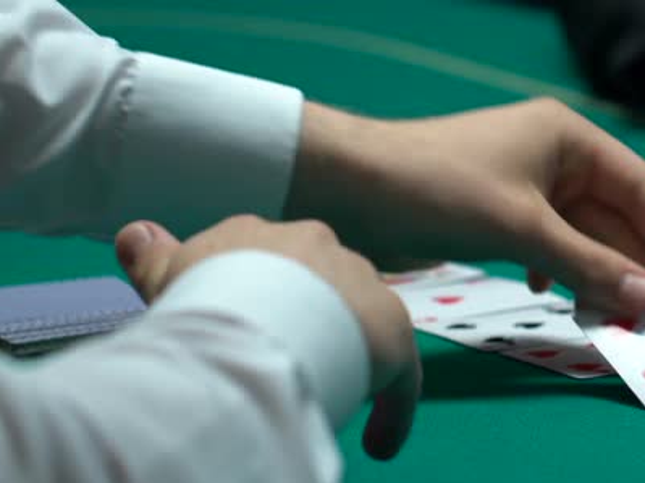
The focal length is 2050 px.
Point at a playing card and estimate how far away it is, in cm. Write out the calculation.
Pixel: (529, 338)
Edges: (421, 325), (610, 365)
Span in pixels = √((610 − 421)² + (365 − 325)²) = 193 px
True span ≈ 7.1 cm
Depth = focal length × true span / span in pixels = 2050 × 7.1 / 193 = 75.4 cm
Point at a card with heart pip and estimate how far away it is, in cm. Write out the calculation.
Pixel: (471, 299)
Edges: (403, 302), (560, 296)
Span in pixels = √((560 − 403)² + (302 − 296)²) = 157 px
True span ≈ 6.1 cm
Depth = focal length × true span / span in pixels = 2050 × 6.1 / 157 = 79.6 cm
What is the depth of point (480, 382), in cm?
71.1
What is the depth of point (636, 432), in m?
0.663
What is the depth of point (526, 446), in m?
0.653
